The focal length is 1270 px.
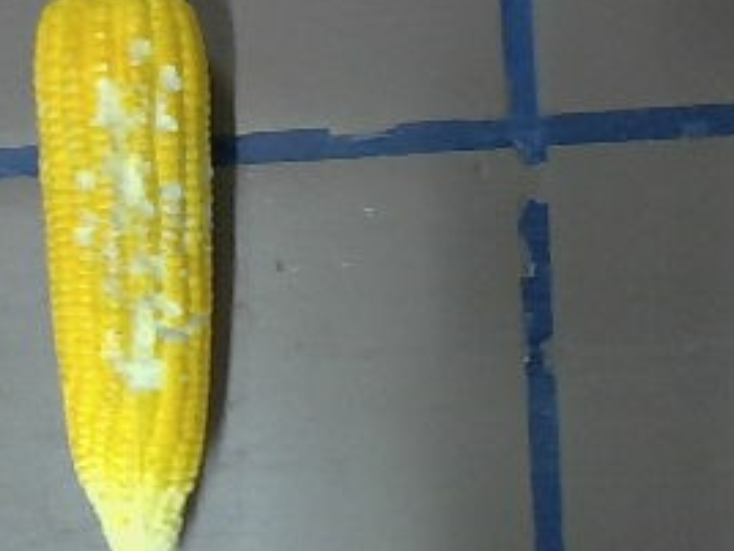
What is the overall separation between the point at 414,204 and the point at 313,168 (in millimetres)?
35

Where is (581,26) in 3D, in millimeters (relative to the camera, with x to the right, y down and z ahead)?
(67, -78, 407)

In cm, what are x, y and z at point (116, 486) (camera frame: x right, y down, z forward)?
(-7.7, 6.5, 38.4)

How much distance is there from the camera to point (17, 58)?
41.1 cm

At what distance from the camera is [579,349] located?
0.415 m

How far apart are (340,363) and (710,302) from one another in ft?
0.396

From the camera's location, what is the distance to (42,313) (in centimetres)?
41.7

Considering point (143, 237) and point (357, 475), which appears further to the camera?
point (357, 475)

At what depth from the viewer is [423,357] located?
416 millimetres

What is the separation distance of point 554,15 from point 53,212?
167mm

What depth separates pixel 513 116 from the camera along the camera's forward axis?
40.9 cm

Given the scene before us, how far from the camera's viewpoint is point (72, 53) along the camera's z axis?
0.366 meters

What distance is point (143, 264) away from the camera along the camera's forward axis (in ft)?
1.215

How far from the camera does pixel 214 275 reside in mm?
415

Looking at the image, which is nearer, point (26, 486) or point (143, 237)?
point (143, 237)

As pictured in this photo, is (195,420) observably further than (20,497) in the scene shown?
No

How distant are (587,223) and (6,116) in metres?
0.190

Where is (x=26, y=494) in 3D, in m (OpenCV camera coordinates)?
(-0.115, 0.074, 0.422)

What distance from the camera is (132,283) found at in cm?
37.1

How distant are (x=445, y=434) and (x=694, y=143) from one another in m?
0.122

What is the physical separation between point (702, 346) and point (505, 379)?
0.211 feet
